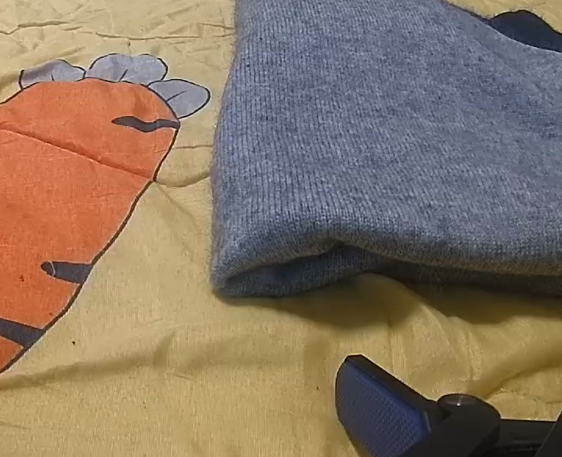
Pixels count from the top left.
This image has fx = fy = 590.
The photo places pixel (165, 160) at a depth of 9.0 inches.
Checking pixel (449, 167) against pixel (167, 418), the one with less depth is pixel (167, 418).
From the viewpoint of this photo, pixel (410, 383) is 6.2 inches away.
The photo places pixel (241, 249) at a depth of 6.5 inches.
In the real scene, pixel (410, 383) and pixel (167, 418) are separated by 2.6 inches, point to point.
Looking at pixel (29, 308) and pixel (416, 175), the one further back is pixel (416, 175).
